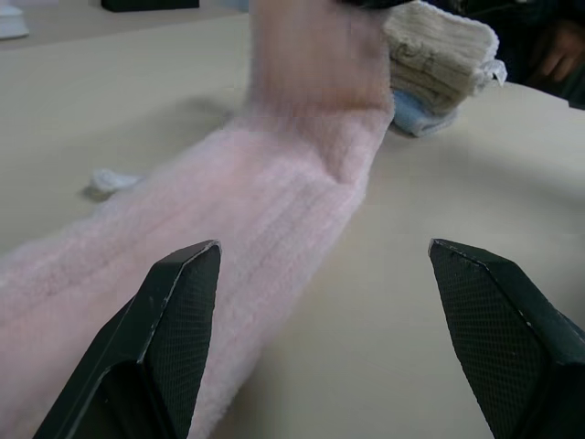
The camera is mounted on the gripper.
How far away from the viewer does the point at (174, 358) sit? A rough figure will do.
Estimated at 7 centimetres.

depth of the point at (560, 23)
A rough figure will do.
Looks like 81 centimetres.

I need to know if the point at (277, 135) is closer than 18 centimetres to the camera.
No

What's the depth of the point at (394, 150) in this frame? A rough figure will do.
31 centimetres or so.

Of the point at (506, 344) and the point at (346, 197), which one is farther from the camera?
I think the point at (346, 197).

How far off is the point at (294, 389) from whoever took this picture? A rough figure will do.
13 centimetres.

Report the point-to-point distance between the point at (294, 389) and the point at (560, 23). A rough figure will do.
My estimate is 105 centimetres.

